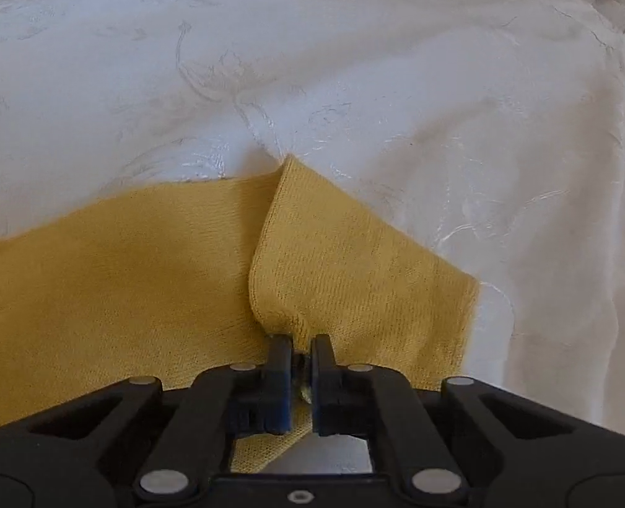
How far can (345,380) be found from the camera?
0.102 metres

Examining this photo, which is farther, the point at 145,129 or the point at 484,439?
the point at 145,129

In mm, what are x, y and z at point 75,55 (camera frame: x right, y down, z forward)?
(-128, -107, 210)

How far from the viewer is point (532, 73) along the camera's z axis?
0.347 m

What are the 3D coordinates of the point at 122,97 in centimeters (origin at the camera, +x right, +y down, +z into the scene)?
(-9.3, -7.6, 20.4)

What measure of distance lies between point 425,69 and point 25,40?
0.833 ft

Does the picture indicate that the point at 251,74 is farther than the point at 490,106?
No

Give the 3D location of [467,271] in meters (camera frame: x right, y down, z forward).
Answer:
(0.071, 0.008, 0.204)

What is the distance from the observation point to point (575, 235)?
249mm

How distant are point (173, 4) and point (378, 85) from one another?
0.464 ft

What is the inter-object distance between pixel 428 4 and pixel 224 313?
1.135 feet

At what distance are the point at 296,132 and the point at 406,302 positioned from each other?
9.9 cm

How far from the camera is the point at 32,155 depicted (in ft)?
0.561

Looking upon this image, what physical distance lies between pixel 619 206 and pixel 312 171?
244mm

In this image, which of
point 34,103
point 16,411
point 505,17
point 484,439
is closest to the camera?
point 484,439

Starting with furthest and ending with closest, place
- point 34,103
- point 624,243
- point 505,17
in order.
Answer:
1. point 505,17
2. point 624,243
3. point 34,103

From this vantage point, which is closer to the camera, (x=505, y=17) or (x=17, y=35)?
(x=17, y=35)

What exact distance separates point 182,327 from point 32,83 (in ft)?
0.501

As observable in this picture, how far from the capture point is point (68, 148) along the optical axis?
0.178 m

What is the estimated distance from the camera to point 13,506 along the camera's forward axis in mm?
45

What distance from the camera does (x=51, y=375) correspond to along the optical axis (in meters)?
0.125

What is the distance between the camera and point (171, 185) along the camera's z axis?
0.581 feet

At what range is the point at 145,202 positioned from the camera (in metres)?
0.169
